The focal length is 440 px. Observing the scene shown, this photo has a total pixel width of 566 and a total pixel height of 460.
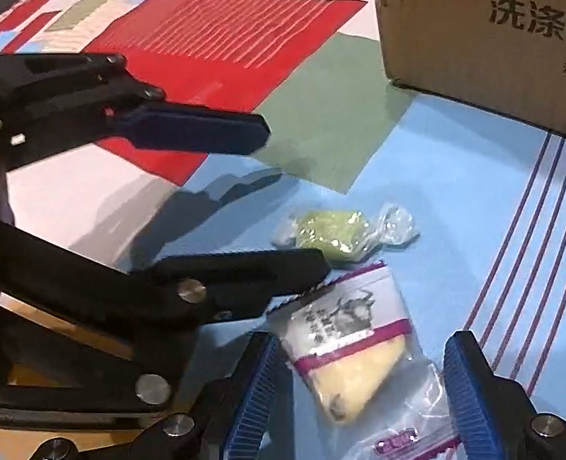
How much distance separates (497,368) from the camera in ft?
0.376

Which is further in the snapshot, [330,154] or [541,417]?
[330,154]

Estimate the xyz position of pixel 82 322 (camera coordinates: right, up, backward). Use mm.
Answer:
(-48, -21, -94)

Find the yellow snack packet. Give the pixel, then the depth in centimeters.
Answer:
[355, 366], 12.0 centimeters

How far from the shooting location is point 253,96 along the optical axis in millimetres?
224

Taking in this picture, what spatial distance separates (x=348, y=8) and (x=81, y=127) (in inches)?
7.78

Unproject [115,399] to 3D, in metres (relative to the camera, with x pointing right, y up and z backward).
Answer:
(-0.036, -0.034, -0.082)

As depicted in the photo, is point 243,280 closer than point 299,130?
Yes

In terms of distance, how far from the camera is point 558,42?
0.394ft

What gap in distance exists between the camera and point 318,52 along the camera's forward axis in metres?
0.233

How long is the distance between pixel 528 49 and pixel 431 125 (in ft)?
0.183

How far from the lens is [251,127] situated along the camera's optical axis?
0.163 meters

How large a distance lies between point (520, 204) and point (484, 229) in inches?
0.72

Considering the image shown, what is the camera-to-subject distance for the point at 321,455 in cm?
11.7

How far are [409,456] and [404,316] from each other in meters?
0.043

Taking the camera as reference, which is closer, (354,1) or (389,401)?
(389,401)

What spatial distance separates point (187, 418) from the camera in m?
0.083

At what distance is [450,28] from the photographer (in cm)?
14.8
